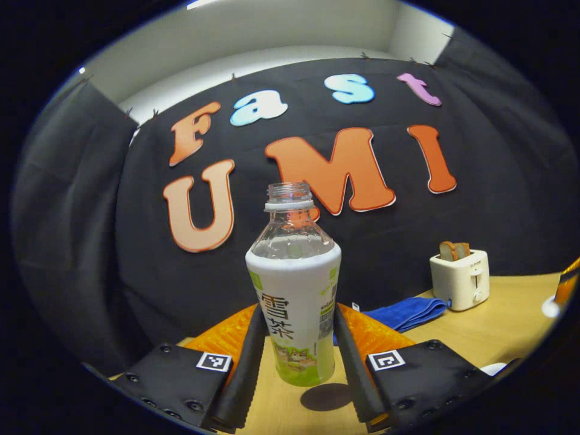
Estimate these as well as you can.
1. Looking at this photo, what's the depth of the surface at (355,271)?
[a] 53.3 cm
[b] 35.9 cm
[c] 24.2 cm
[a]
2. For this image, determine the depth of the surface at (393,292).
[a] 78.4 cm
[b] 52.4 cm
[b]
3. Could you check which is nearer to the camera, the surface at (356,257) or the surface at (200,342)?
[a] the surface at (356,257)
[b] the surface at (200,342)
[b]
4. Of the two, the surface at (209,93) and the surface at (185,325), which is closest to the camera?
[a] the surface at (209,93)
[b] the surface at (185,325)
[b]
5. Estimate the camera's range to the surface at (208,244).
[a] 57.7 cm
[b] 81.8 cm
[a]
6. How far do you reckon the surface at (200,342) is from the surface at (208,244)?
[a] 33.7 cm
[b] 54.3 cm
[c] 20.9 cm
[b]
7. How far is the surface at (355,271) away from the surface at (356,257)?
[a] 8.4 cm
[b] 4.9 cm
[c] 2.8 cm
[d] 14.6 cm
[b]
